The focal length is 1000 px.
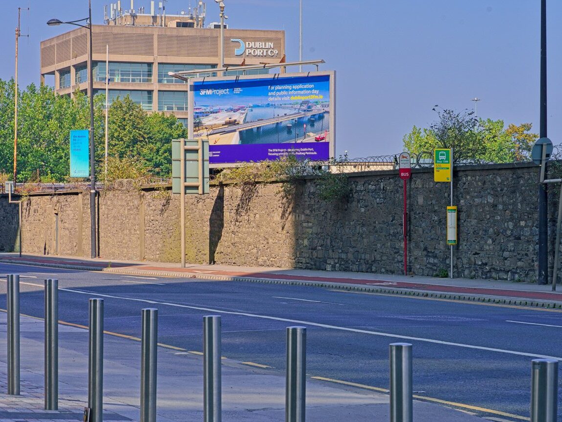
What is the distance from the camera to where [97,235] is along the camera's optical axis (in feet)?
160

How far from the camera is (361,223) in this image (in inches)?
1280

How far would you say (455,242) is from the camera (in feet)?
93.6

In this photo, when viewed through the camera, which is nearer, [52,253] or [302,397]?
[302,397]

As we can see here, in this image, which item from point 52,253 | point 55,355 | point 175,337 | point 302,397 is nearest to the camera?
point 302,397

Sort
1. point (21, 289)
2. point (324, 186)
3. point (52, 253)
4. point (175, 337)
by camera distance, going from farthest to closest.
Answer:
point (52, 253), point (324, 186), point (21, 289), point (175, 337)

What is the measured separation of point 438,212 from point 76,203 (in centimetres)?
2569

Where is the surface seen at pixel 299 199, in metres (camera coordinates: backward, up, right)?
(-35.47, 0.40, 0.65)

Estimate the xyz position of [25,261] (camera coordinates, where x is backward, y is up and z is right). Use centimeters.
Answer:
(-4393, -225, -1127)

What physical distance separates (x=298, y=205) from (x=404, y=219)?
6.13 meters

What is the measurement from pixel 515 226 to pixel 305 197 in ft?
32.7

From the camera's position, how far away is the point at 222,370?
11584 millimetres

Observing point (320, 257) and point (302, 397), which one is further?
point (320, 257)

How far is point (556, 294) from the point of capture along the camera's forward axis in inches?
893

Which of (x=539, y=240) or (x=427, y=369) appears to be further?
(x=539, y=240)

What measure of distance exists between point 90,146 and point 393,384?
138 feet

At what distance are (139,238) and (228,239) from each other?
6.77 m

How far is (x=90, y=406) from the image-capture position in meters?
7.38

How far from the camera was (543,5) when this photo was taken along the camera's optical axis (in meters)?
26.4

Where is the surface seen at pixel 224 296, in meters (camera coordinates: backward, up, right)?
(-23.16, -1.98, -1.32)

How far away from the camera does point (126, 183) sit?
45704 millimetres

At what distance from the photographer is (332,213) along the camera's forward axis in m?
33.9

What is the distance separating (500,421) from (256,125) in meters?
34.0
